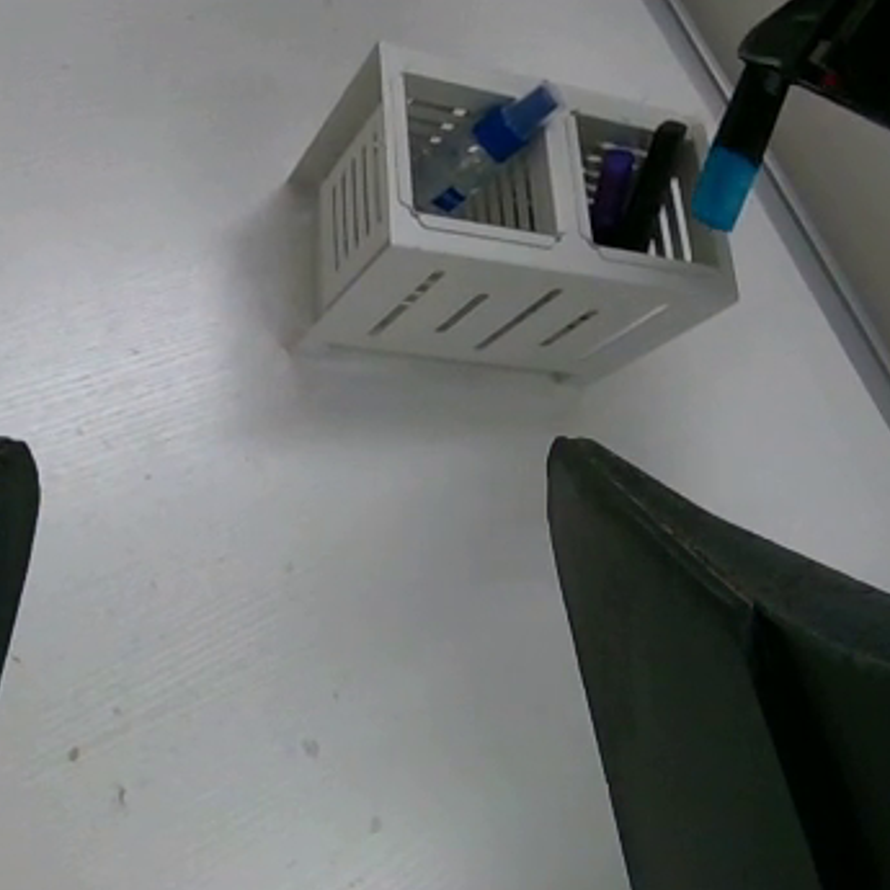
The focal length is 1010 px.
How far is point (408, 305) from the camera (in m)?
0.486
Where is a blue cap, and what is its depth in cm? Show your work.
Pixel: (728, 171)
Edge pixels: (706, 225), (738, 152)
Size in the image = √((738 - 706)² + (225 - 152)²) = 80 px
Physical size ≈ 3.6 cm
Distance = focal length × physical size / size in the image = 1010 × 3.6 / 80 = 45.5 cm
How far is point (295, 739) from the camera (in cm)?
46.6
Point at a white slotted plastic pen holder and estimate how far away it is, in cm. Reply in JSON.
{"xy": [506, 282], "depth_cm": 46.4}
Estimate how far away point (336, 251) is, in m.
0.511
